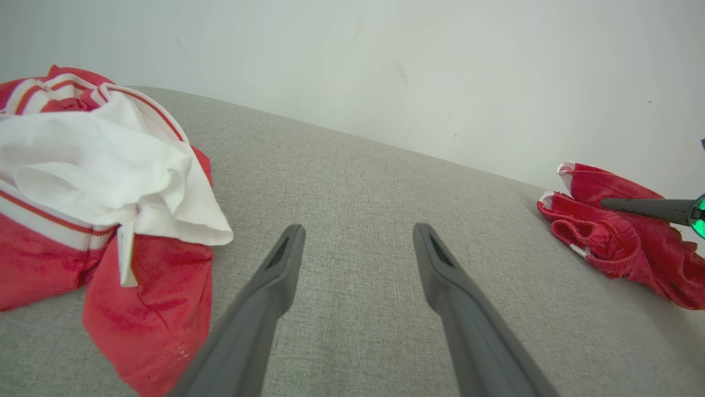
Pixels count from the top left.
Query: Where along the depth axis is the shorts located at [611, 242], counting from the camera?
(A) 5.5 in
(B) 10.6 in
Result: B
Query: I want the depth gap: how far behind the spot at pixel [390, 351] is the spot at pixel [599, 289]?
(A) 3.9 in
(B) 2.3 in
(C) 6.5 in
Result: A
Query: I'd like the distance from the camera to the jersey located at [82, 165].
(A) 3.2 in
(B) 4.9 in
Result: B
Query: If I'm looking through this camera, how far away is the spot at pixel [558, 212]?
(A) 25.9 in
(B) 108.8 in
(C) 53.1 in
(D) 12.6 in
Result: D
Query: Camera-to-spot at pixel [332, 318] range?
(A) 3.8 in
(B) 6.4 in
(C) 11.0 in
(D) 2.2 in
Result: B
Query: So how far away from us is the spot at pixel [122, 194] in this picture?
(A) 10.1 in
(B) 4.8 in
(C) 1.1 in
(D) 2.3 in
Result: B
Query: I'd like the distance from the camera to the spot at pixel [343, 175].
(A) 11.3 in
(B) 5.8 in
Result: A
